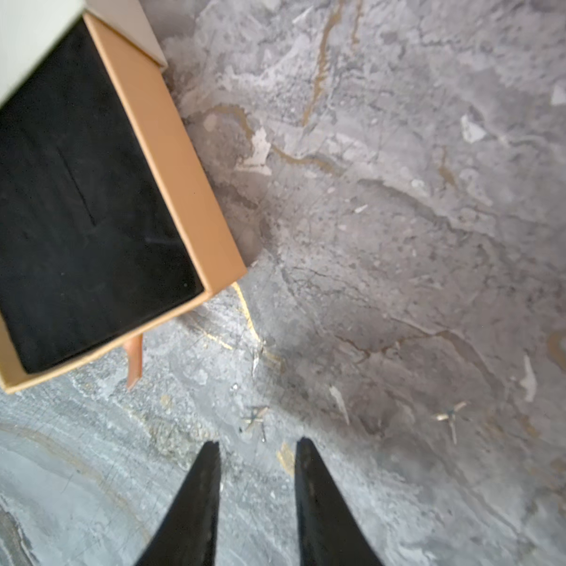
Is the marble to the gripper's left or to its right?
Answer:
Pretty sure it's right.
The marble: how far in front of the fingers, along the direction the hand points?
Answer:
2.9 cm in the pointing direction.
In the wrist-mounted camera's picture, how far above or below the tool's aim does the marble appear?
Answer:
Just 7.4 cm up.
